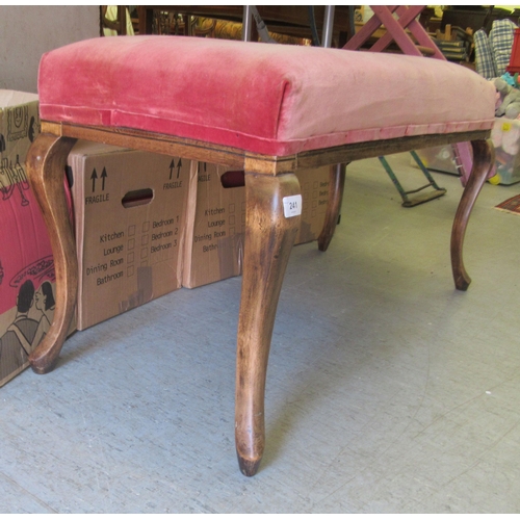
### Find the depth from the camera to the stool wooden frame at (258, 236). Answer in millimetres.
1337

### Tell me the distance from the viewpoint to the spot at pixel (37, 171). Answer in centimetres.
163

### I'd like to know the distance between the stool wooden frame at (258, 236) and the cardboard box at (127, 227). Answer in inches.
28

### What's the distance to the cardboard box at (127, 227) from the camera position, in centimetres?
198

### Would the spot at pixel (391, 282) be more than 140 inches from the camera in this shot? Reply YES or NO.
NO

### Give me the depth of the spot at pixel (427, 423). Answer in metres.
1.65

